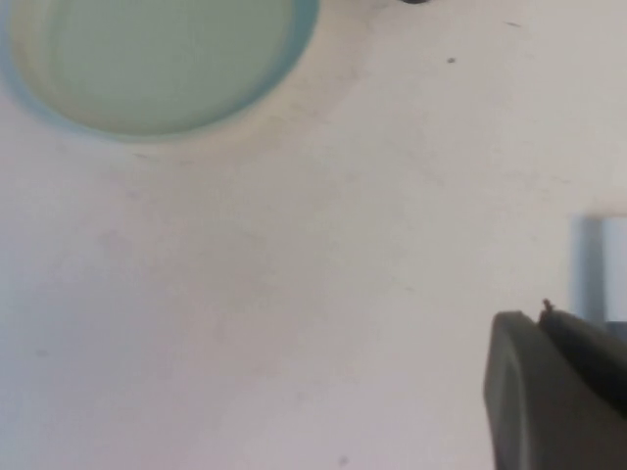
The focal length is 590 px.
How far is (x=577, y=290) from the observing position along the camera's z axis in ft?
1.038

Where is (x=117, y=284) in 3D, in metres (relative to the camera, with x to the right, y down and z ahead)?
(-0.102, 0.023, 0.321)

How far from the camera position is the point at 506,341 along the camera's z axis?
10.5cm

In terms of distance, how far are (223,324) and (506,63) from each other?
234 millimetres

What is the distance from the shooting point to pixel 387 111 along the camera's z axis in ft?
1.173

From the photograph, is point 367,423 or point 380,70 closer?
point 367,423

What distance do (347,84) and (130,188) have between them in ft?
0.473

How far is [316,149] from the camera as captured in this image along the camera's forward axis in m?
0.348

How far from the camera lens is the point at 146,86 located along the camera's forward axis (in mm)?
363

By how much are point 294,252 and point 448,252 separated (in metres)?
0.084

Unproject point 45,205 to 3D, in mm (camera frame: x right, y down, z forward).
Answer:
(-147, -21, 338)

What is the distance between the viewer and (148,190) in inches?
13.39

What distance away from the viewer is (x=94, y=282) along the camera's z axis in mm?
321

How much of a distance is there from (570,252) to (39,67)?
0.328 metres

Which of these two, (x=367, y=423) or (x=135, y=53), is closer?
(x=367, y=423)

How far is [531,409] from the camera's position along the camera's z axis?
0.082 meters

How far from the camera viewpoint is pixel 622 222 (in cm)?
32.0

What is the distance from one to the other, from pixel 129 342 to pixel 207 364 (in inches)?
1.68

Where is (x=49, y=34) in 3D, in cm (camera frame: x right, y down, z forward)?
(-16.0, -13.0, 37.4)

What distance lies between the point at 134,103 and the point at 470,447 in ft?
0.877
